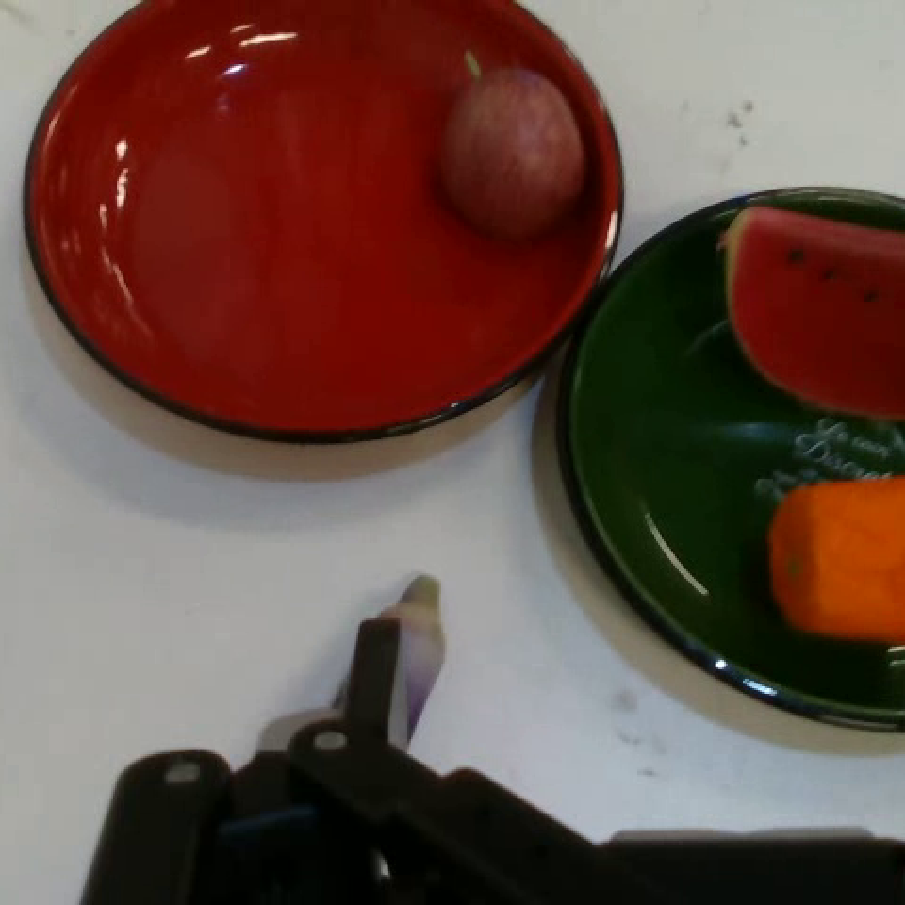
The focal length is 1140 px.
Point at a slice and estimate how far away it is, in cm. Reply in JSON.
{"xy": [866, 321], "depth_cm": 42.9}
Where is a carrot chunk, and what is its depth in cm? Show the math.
Position in the image: (862, 551)
Endpoints: (858, 482), (870, 640)
Size in the image = √((870 − 858)² + (640 − 482)²) = 158 px
Physical size ≈ 5.4 cm
Distance from the camera = focal length × physical size ÷ size in the image = 1140 × 5.4 ÷ 158 = 39.0 cm
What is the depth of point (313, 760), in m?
0.123
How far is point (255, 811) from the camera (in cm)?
12.1
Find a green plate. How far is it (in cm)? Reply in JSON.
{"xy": [681, 451], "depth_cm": 45.9}
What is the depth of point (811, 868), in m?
0.104
